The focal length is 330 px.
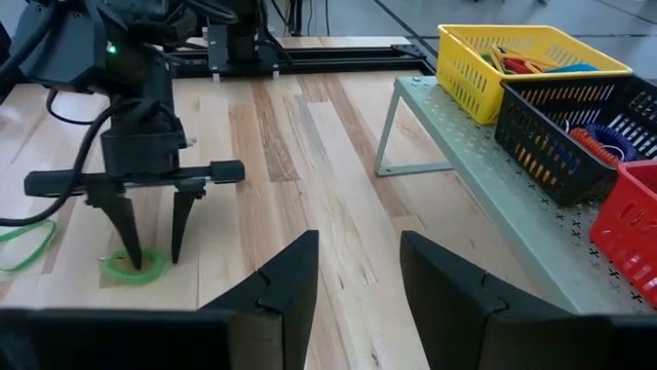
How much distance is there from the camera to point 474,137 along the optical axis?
0.305 m

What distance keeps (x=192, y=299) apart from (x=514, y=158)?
31.7 cm

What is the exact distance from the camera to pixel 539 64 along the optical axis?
33.5 cm

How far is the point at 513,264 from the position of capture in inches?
14.97

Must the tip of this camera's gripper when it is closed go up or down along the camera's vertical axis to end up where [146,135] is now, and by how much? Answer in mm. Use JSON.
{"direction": "up", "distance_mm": 64}

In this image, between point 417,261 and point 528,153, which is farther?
point 528,153

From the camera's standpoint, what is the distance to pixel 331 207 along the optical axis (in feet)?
1.362

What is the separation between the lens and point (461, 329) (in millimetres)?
66

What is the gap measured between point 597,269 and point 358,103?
45.0 centimetres

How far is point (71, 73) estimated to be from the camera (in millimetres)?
239

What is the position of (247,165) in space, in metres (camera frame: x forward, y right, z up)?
(0.452, -0.110, 0.028)

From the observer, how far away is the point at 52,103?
0.495 m

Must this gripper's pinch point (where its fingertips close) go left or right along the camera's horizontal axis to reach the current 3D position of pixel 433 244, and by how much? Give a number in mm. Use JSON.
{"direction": "right", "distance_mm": 18}

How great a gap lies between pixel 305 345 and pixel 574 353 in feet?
0.195

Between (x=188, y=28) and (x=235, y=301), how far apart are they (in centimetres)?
34.1

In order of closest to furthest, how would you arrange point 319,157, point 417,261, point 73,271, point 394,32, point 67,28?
point 417,261 < point 67,28 < point 73,271 < point 319,157 < point 394,32

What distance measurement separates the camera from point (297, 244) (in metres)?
0.094

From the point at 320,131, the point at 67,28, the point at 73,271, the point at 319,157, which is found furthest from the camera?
the point at 320,131

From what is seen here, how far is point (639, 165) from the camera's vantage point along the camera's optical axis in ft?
0.655

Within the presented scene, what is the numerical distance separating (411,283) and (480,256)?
0.333 meters

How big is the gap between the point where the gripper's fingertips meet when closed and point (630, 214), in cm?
19.0

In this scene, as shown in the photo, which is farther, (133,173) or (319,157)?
(319,157)

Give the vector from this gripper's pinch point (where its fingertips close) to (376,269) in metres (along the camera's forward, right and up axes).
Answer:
(0.249, 0.040, -0.070)

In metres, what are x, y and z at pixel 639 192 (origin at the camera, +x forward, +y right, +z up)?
(0.188, 0.177, -0.003)

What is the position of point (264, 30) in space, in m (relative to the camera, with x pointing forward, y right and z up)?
(0.612, -0.119, 0.289)

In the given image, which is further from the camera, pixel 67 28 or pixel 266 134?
pixel 266 134

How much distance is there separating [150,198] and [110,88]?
0.159 meters
